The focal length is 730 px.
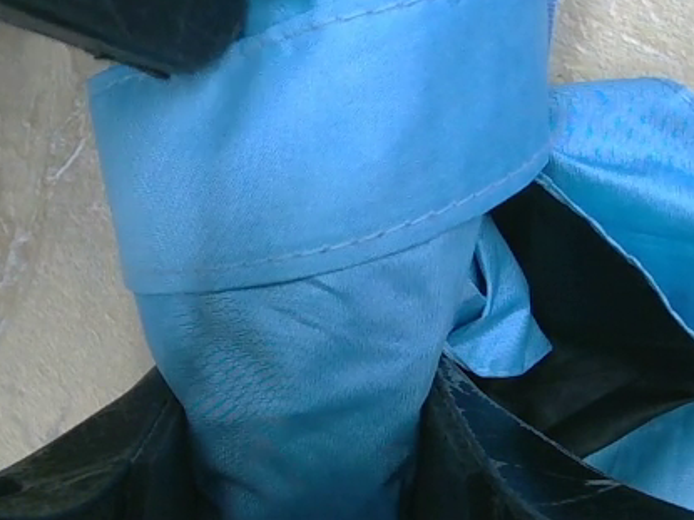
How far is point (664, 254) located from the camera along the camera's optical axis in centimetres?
11.1

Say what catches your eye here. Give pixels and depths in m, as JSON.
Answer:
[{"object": "umbrella", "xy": [335, 186], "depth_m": 0.087}]

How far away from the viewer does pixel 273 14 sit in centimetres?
8.3

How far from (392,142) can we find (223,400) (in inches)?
1.62

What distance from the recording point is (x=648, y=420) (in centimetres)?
13.1

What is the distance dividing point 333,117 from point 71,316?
9.7 cm

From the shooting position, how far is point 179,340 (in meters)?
0.10

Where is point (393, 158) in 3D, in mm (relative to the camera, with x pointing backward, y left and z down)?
(-88, -6, -12)

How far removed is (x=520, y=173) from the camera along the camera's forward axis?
98 millimetres

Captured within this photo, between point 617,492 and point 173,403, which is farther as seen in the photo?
point 173,403

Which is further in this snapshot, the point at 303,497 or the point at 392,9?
the point at 303,497

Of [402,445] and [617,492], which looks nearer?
[617,492]

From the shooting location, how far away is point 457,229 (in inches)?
3.77

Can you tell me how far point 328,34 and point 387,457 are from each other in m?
0.06

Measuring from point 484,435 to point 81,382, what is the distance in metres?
0.10

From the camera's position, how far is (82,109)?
14.6cm

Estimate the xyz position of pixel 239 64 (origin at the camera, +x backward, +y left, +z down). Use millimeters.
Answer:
(-85, 13, -23)

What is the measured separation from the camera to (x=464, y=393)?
0.390ft
